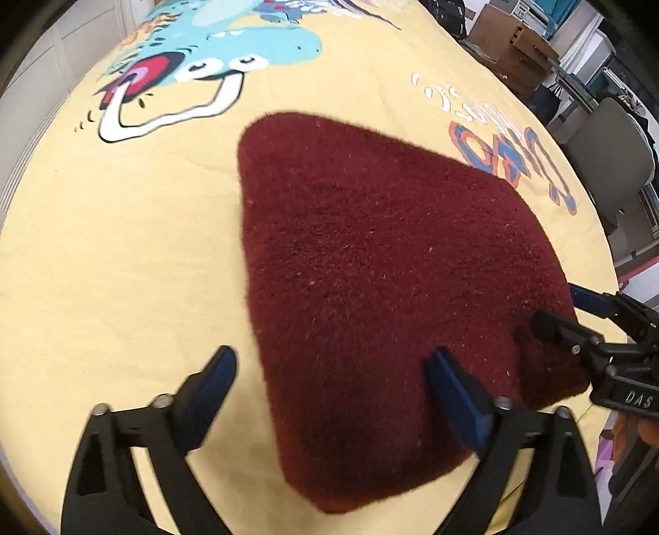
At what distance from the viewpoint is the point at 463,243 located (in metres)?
0.151

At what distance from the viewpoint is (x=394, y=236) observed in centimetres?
14.1

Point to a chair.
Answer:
(610,161)

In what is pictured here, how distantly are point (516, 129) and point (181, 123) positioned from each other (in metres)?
0.640

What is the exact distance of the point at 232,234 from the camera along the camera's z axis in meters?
0.205

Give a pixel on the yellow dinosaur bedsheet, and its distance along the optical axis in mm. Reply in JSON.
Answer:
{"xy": [124, 247], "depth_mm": 184}

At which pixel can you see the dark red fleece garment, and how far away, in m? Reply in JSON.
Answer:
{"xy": [383, 264], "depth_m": 0.135}

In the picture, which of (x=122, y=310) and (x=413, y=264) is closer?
(x=413, y=264)

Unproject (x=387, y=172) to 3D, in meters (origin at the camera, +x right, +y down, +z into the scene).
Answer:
(0.036, -0.071, 0.155)

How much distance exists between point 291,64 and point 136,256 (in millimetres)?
373

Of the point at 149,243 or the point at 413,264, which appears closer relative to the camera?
the point at 413,264

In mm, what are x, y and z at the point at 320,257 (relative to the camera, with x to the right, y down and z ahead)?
(-7, -11, 131)

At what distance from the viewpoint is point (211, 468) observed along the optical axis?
0.140 metres

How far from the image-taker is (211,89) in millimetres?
264

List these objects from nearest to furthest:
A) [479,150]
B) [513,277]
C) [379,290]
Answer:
[379,290], [513,277], [479,150]

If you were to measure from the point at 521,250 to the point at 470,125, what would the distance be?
29.3 cm

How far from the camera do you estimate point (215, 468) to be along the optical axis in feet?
0.463

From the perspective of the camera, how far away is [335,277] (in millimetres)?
129

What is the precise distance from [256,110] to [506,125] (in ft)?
1.635

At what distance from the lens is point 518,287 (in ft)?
0.507
